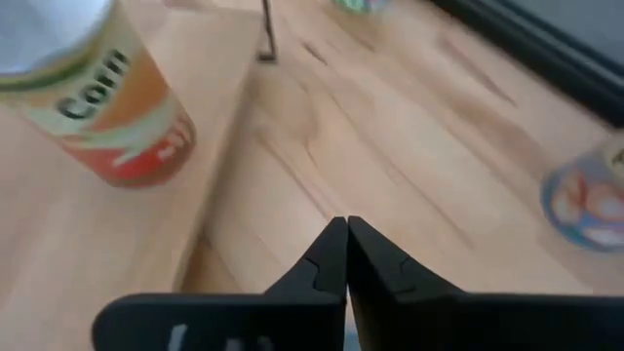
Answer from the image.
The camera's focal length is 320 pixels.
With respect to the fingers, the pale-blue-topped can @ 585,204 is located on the right.
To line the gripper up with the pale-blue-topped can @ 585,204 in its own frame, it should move 6.3 inches to the right and 1.1 inches down.
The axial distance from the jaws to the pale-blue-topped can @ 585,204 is 3.2 inches.
